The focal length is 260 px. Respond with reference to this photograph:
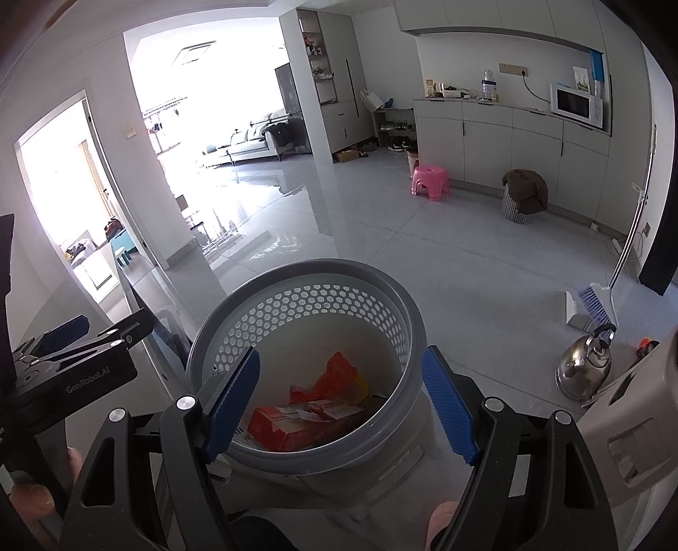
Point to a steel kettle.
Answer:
(587, 368)

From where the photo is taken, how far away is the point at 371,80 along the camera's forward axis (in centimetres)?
301.2

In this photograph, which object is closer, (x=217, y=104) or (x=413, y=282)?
(x=413, y=282)

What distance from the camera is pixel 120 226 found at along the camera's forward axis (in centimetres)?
271.5

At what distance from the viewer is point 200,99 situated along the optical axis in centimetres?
399.0

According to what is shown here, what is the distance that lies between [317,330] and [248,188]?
342.6cm

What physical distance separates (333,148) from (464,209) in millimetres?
2205

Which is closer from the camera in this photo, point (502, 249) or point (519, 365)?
point (519, 365)

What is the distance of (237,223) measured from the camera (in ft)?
7.950

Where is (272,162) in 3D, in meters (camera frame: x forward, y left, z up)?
(4.167, 1.217, 2.281)

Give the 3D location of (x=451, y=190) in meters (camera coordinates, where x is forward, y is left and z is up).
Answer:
(2.052, -0.989, 0.876)

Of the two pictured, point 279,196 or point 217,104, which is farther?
point 217,104

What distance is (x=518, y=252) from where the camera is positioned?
1.318 metres

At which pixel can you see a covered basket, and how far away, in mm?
(523, 196), 1369 mm

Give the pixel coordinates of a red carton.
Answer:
[296, 424]

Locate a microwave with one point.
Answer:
[574,106]

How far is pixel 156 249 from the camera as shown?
6.379ft

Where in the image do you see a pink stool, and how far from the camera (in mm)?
(430, 180), 1912 mm

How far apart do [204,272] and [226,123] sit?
4.620m

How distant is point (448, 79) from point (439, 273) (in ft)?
6.022

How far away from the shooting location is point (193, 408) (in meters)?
0.068

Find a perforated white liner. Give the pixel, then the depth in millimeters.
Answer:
(305,275), 356 millimeters

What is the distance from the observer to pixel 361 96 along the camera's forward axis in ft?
10.253
